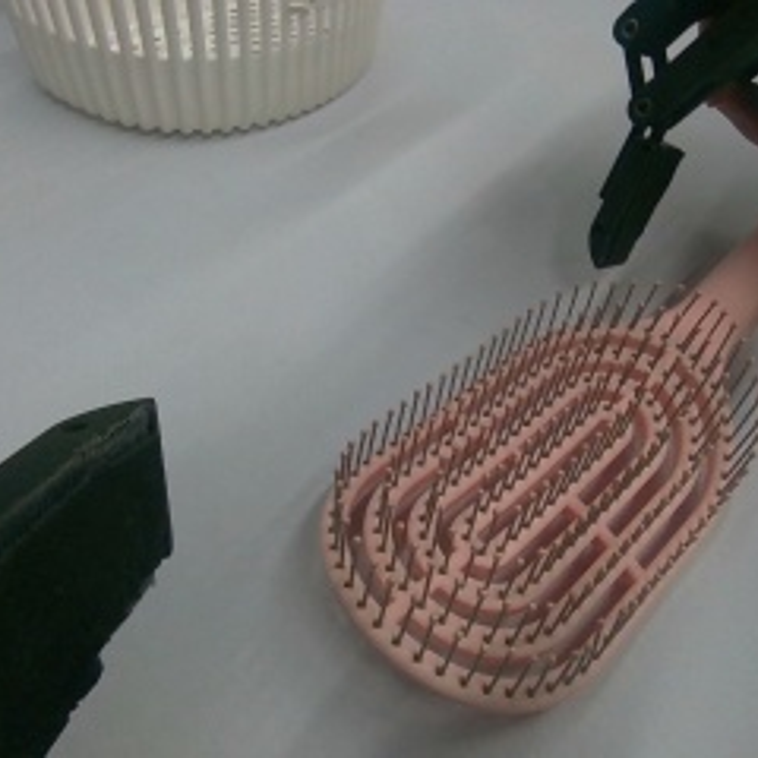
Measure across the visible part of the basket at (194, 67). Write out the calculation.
Actual size ~ 12.8 cm
Edge pixels: (30, 66), (367, 66)
Apparent size = 367 - 30 = 337 px
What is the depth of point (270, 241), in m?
0.23
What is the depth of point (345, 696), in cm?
14.2
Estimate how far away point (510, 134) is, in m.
0.30
